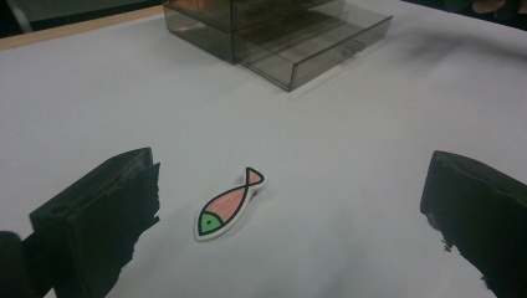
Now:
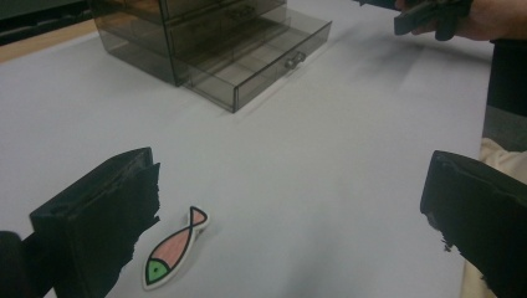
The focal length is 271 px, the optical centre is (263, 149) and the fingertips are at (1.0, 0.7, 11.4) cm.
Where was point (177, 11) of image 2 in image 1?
out of view
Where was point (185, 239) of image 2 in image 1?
[240, 197]
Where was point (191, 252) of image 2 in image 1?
[246, 211]
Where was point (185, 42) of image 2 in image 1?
[246, 24]
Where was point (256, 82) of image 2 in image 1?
[313, 66]
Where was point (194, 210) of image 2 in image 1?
[250, 171]
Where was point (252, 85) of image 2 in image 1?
[309, 68]
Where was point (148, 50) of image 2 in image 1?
[210, 26]
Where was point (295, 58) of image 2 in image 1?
[353, 47]
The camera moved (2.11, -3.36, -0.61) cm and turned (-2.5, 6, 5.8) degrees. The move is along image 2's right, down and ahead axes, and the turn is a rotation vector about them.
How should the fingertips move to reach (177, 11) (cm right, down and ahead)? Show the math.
Same point in image 1: out of view, so can't triangulate
Depth ≈ 26.3 cm
Right of the camera ≈ -8.5 cm
Down from the camera ≈ -13.5 cm
Offset = (right, down, depth) - fingertips = (-8.5, -13.5, 26.3) - (1.0, 0.7, 11.4) = (-9.5, -14.2, 14.9) cm
Is that point where the fingertips would close? no
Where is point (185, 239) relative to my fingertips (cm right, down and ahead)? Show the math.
Same point in image 1: (240, 197)
Lens distortion: small
Without the rotation = (240, 197) rotated by (2.5, -6, -5.8) degrees = (216, 189)
Shift in y = 189 - 239 = -50 px
Pixels from centre = 189 - 149 = 40 px
Depth = (focal length * move down - pixels from centre * move ahead) / shift = (271 * (-3.36) - 40 * (-0.61)) / (-50) = (-910.56 - (-24.4)) / (-50) = -886.16 / (-50) = 17.7 cm
Right of the camera = (x - centre x) * depth / focal length = (185 - 263) * 17.7 / 271 = -5.1 cm
Down from the camera = (y - centre y) * depth / focal length = (239 - 149) * 17.7 / 271 = 5.9 cm
Offset = (right, down, depth) - fingertips = (-5.1, 5.9, 17.7) - (1.0, 0.7, 11.4) = (-6.1, 5.2, 6.3) cm
Is that point where the fingertips would close? no
